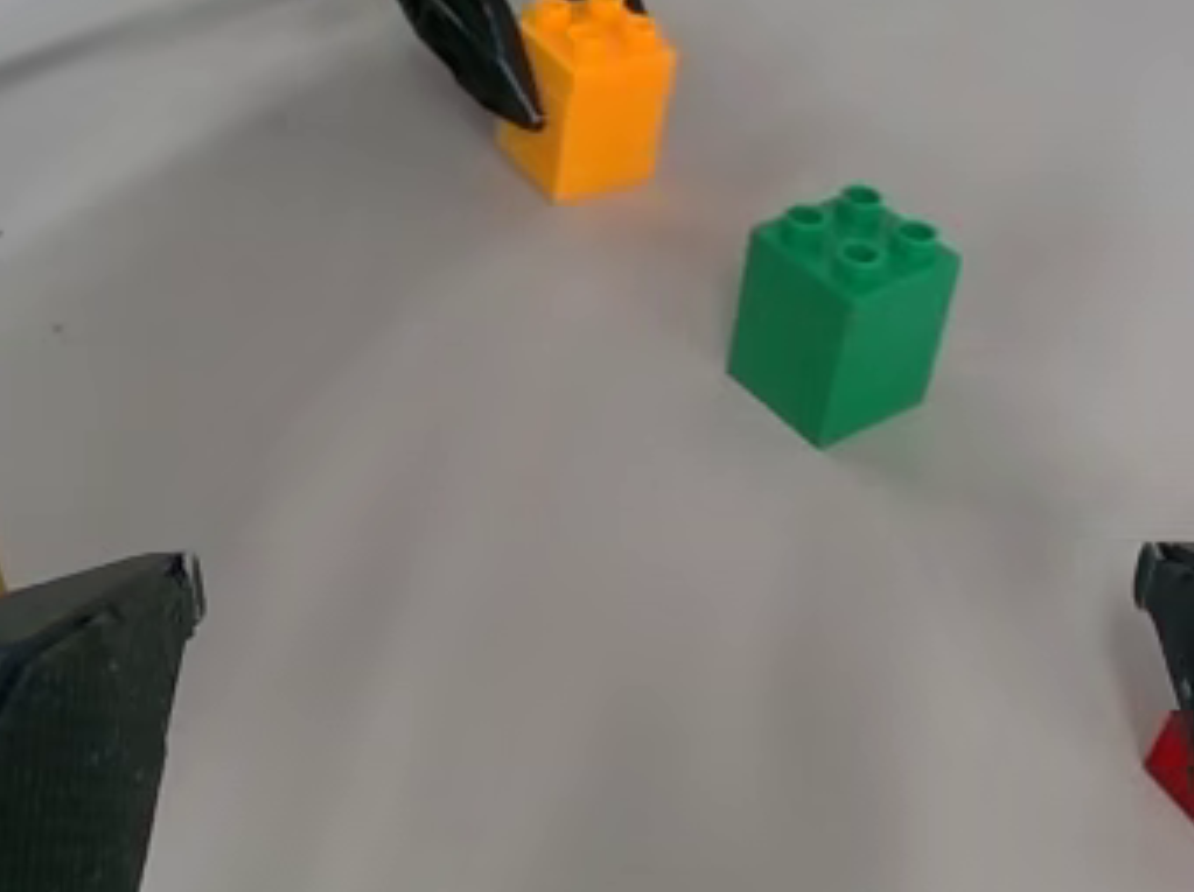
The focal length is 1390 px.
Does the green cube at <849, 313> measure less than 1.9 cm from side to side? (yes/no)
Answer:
No.
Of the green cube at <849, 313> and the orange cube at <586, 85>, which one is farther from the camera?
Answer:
The orange cube.
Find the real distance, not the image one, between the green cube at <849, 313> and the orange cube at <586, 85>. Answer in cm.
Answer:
10.5 cm.
